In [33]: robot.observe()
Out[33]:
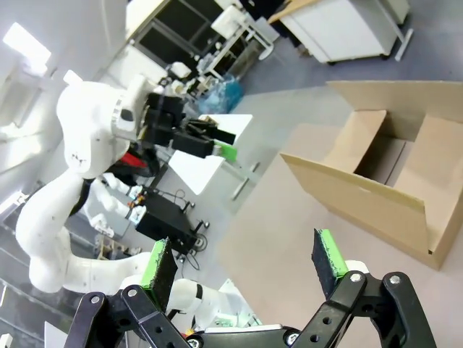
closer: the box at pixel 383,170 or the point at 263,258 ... the box at pixel 383,170
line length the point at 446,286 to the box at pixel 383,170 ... 0.3 meters
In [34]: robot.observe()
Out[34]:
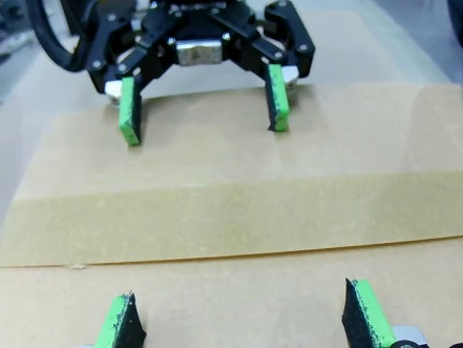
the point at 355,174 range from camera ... 0.2 meters
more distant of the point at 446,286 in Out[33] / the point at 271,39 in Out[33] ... the point at 271,39 in Out[33]
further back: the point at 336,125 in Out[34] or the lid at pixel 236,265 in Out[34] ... the point at 336,125 in Out[34]
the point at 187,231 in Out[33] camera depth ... 2.7 meters
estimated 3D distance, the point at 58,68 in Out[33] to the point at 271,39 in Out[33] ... 3.9 meters
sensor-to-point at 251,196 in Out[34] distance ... 0.2 meters
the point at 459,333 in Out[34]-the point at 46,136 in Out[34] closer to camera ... the point at 459,333 in Out[34]
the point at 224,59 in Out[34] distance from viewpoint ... 0.3 meters
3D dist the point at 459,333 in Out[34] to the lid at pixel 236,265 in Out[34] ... 0.1 meters
